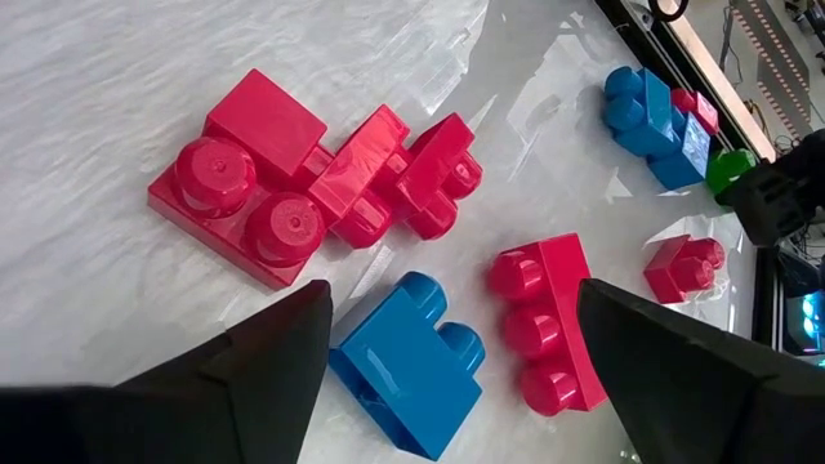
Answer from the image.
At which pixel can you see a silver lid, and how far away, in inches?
This photo doesn't show any silver lid.
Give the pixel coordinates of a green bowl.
This photo doesn't show any green bowl.
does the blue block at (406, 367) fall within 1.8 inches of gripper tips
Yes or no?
no
